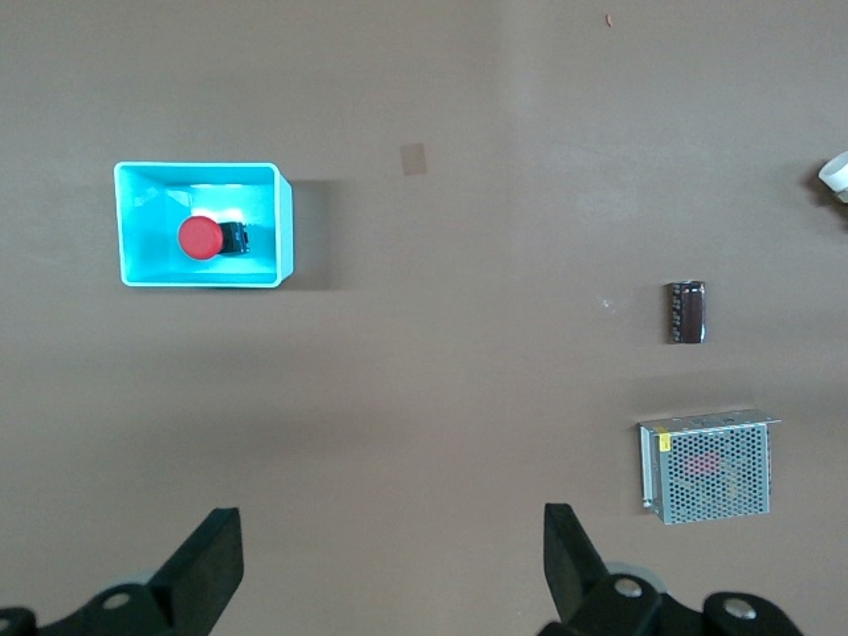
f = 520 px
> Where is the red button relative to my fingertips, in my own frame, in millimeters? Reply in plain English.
Should be 186 mm to the left, 114 mm up and 290 mm forward.
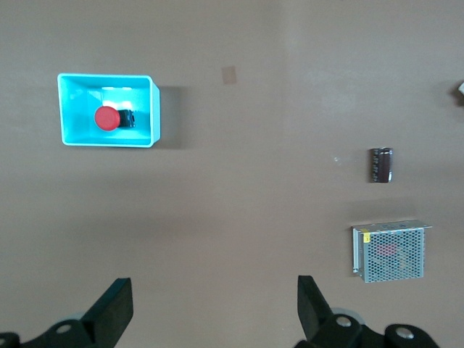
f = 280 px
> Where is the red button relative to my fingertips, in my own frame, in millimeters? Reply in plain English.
Should be 184 mm to the left, 132 mm up and 273 mm forward.
